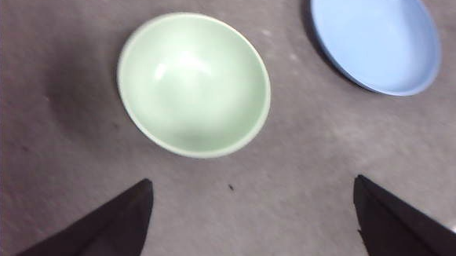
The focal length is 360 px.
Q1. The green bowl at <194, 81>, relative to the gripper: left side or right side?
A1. Left.

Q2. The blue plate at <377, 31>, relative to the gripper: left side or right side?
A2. Right.

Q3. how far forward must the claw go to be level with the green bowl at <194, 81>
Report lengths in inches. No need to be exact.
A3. Approx. 10 inches.

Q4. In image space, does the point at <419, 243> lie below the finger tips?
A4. Yes.

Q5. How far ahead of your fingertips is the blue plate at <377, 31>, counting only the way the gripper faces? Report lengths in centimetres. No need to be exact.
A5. Approx. 40 centimetres.

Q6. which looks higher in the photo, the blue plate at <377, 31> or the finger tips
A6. The blue plate at <377, 31>.

